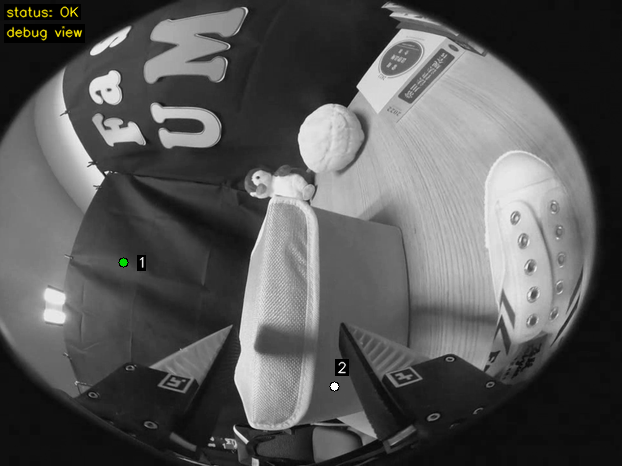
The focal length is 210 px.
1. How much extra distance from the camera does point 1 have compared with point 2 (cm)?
73.5cm.
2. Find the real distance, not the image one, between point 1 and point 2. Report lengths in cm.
133.6cm.
